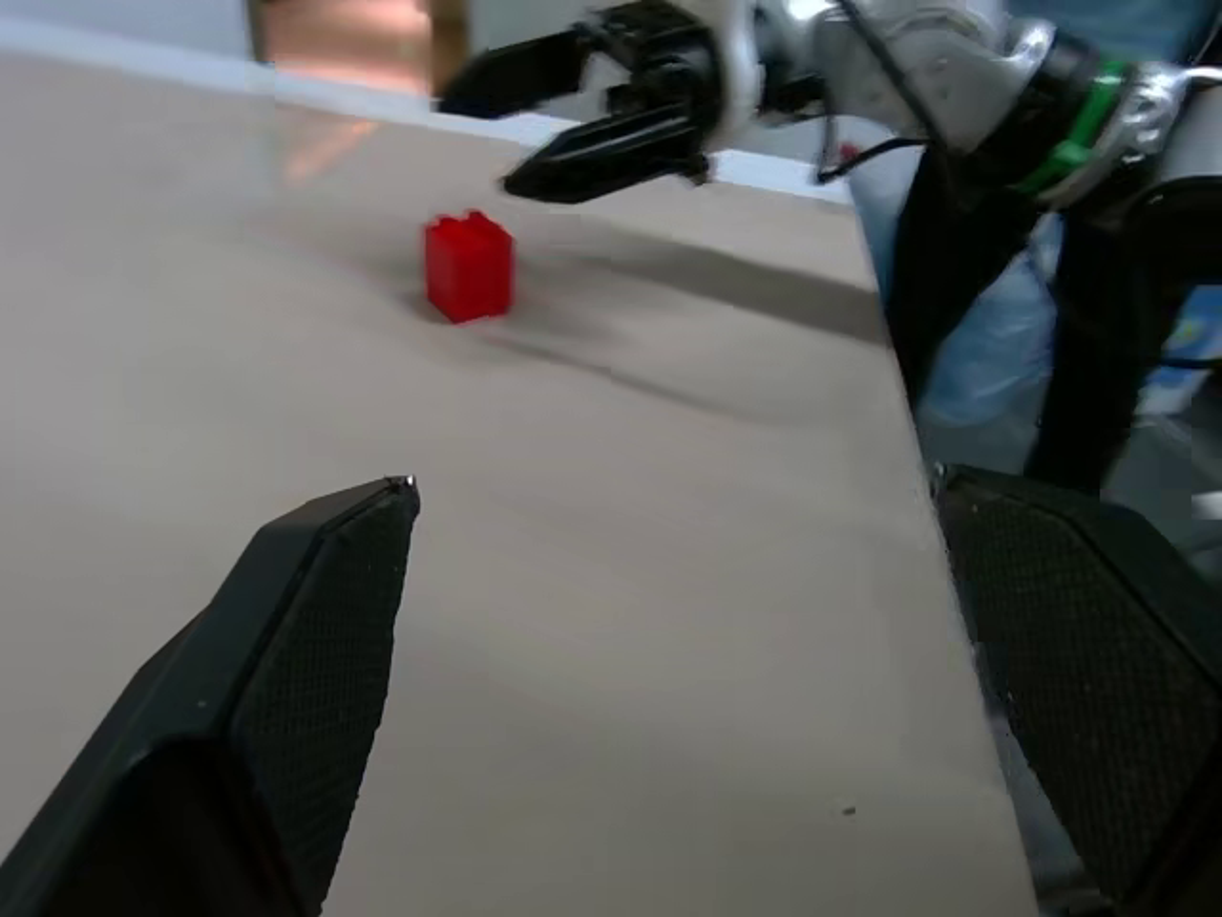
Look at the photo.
Please check if the red cube near (x=470, y=264)'s width goes beyond 3.7 inches. Yes or no? Answer: No.
